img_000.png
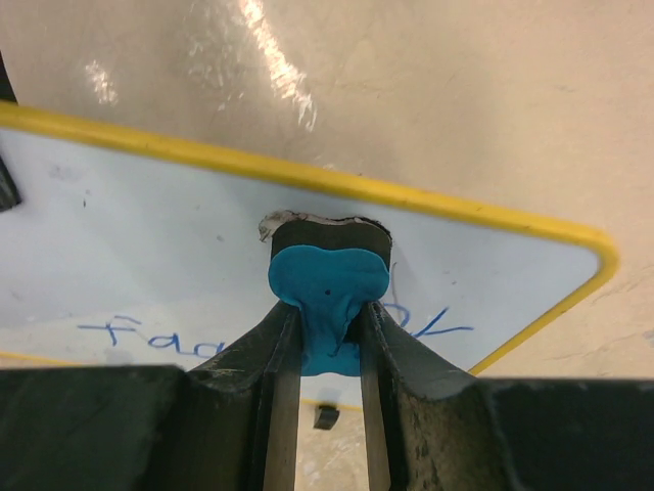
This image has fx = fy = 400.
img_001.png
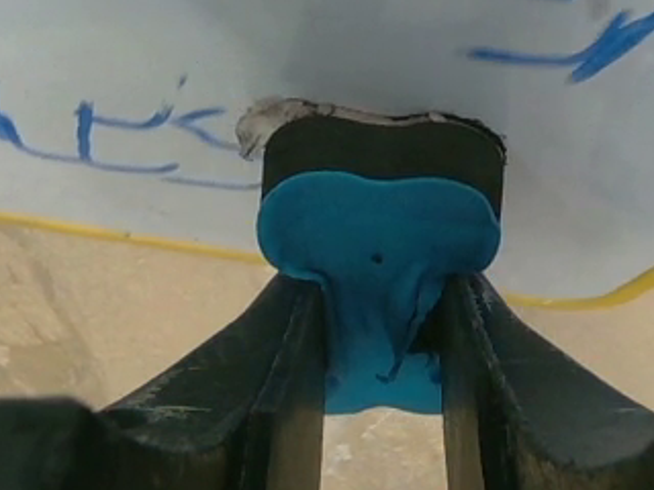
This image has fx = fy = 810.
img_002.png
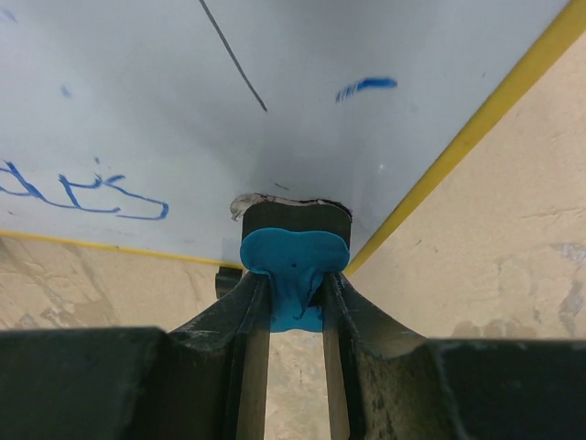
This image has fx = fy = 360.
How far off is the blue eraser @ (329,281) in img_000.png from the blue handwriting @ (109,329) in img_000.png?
0.175 m
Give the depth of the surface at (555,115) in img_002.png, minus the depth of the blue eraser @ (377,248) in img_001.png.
0.073 m
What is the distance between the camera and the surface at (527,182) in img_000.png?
0.297 m
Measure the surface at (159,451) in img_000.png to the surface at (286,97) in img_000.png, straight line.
0.275 m
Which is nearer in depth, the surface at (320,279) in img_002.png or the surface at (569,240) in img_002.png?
the surface at (320,279) in img_002.png
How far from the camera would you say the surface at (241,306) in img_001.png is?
0.239 m
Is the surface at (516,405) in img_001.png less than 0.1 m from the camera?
yes
